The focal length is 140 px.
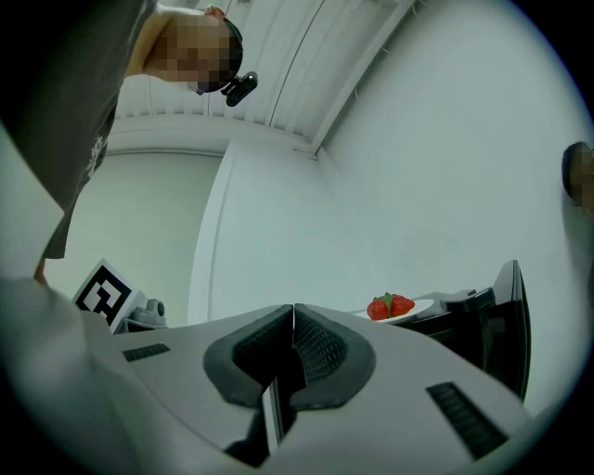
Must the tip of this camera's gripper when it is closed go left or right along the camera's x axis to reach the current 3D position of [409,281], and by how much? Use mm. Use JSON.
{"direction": "right", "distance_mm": 662}

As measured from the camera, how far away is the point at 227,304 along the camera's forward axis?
1.907 feet

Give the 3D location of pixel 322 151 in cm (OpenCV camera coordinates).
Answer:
(31.2, -102.9, 154.0)

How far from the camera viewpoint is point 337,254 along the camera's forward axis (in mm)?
980

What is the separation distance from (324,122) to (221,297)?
6.056 feet

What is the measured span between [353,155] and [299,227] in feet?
2.844

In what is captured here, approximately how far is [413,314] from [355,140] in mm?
1460

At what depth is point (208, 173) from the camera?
1.191 m

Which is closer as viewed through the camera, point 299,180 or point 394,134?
point 394,134

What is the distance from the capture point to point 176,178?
102.9 cm

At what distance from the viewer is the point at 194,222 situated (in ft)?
3.086

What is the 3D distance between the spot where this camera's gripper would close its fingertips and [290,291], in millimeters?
669

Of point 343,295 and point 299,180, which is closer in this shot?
point 343,295

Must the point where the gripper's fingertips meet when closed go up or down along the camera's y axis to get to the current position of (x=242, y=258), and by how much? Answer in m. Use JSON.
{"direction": "down", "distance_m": 0.066}

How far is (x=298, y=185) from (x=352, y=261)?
0.790 m

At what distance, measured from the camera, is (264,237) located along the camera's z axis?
32.78 inches

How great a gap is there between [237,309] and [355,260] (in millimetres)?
846

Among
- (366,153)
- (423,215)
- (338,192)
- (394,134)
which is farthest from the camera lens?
(338,192)

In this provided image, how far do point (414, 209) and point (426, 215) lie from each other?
0.084 meters

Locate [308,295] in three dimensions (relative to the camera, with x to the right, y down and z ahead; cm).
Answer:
(6.6, 33.3, 75.2)

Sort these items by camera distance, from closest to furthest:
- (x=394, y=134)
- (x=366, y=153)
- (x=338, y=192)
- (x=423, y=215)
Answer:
(x=423, y=215)
(x=394, y=134)
(x=366, y=153)
(x=338, y=192)

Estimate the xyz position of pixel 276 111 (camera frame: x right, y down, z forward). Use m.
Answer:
(-0.239, -1.440, 1.299)

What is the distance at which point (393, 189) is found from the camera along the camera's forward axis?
31.34 inches

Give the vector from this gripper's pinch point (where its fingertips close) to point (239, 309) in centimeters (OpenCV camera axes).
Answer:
(-26.1, 29.2, 48.6)

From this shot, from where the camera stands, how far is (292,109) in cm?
129.2

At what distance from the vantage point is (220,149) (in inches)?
51.81
